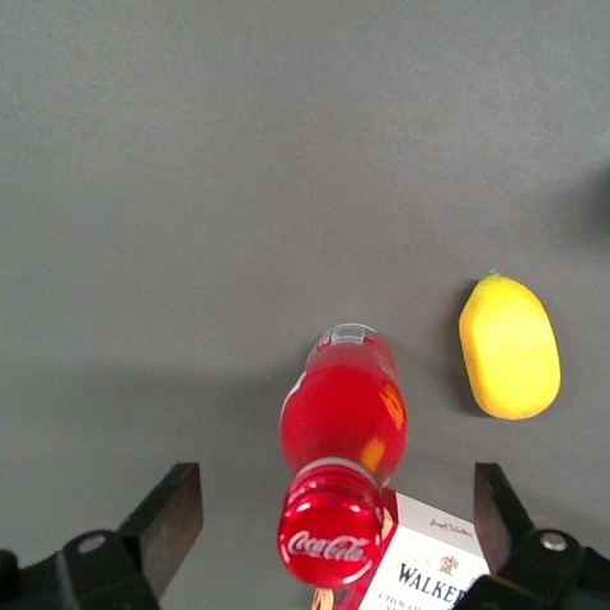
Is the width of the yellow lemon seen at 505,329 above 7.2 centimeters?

No

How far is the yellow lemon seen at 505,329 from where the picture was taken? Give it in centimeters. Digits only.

26.0

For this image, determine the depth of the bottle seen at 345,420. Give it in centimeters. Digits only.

16.9

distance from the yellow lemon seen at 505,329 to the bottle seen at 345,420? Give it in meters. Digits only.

0.125

